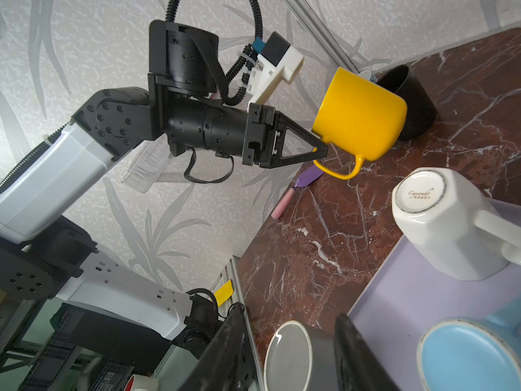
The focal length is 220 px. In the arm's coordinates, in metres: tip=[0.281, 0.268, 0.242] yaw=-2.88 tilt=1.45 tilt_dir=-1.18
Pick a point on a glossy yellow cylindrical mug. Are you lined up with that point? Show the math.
Glossy yellow cylindrical mug: at (358, 114)
Going straight down, the gripper lands at: (422, 387)
Offset right in the image: about 0.072 m, ignoring height (the point only appears left of the landing spot because of the viewpoint)
Offset up in the image: about 0.207 m
Image right, in the arm's axes = (cos(yaw), sin(yaw)) = (cos(-2.88), sin(-2.88)) = (-0.966, -0.259)
Image up, in the arm's axes = (-sin(yaw), cos(yaw)) = (0.259, -0.966)
Move = offset right * image right + offset up * image up = 0.072 * (-0.966, -0.259) + 0.207 * (0.259, -0.966) = (-0.016, -0.219) m
New position = tip + move = (0.281, 0.268) + (-0.016, -0.219) = (0.265, 0.049) m
Distance to move = sqrt((-0.016)^2 + (-0.219)^2) = 0.220 m
Lined up (within 0.02 m)? 0.220 >= 0.02, so no
